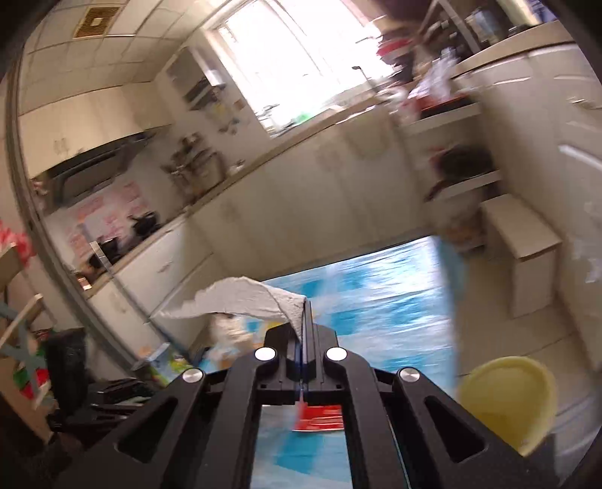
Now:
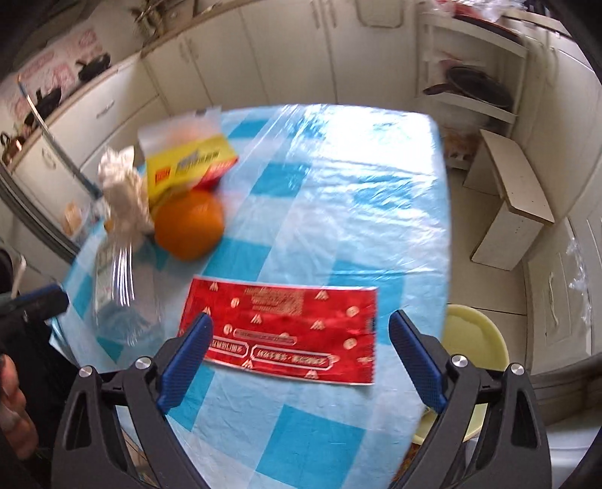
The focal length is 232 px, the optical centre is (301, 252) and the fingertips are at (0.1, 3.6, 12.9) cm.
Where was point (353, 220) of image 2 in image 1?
[392, 336]
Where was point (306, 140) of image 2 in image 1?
[353, 291]
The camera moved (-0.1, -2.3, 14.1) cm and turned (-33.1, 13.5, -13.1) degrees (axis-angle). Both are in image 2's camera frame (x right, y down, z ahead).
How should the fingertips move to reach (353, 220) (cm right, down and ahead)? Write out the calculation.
Match in image 1: (392, 336)
Lens distortion: too large to triangulate
Depth by eye ≈ 19.5 cm
Right of the camera = (x − centre x) × depth ÷ focal length = (353 − 301) × 19.5 ÷ 232 = 4.4 cm
Down from the camera = (y − centre y) × depth ÷ focal length = (220 − 252) × 19.5 ÷ 232 = -2.7 cm
From the fingertips = (right, down, depth) − fingertips = (4.4, -2.7, 19.5) − (0.1, 3.6, 12.9) = (4.3, -6.3, 6.6) cm
Would closing now pinch that exact spot? no
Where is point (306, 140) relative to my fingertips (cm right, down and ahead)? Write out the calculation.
Match in image 1: (353, 291)
Lens distortion: too large to triangulate
Depth by eye ≈ 27.5 cm
Right of the camera ≈ 0.6 cm
Down from the camera ≈ -14.6 cm
From the fingertips = (right, down, depth) − fingertips = (0.6, -14.6, 27.5) − (0.1, 3.6, 12.9) = (0.5, -18.2, 14.6) cm
Would closing now pinch that exact spot? no
